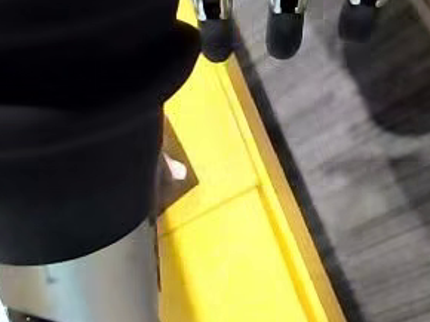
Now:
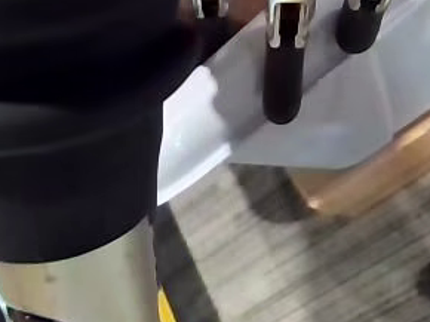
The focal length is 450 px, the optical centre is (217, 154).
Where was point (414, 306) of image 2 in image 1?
out of view
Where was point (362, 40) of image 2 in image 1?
on the gripper
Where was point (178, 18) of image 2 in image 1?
on the gripper
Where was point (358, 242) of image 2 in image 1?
out of view
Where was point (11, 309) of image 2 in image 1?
on the gripper
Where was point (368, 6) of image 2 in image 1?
on the gripper
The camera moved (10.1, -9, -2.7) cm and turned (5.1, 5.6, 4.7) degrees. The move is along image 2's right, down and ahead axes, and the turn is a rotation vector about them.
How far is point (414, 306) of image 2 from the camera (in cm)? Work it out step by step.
Match in image 1: out of view, so can't triangulate
Depth ≈ 56.0 cm
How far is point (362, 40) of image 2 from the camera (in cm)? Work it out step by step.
Match in image 1: it moves with the camera, so can't triangulate
Depth ≈ 14.8 cm
